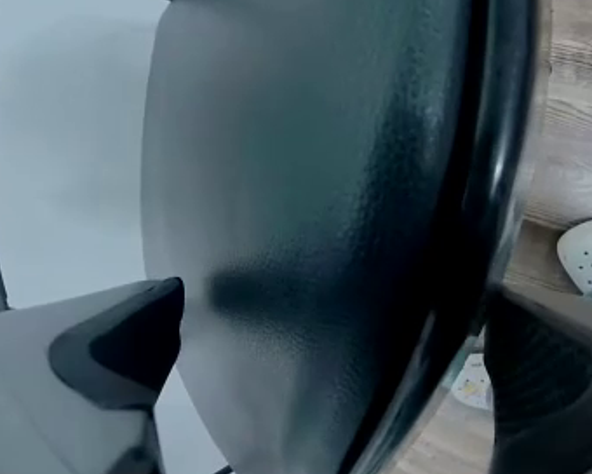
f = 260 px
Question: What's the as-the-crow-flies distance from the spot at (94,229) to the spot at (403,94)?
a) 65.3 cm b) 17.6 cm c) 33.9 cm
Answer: a)

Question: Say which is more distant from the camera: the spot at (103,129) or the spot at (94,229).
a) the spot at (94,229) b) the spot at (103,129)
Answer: a)

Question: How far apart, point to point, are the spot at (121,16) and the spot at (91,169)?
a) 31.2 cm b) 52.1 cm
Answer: a)

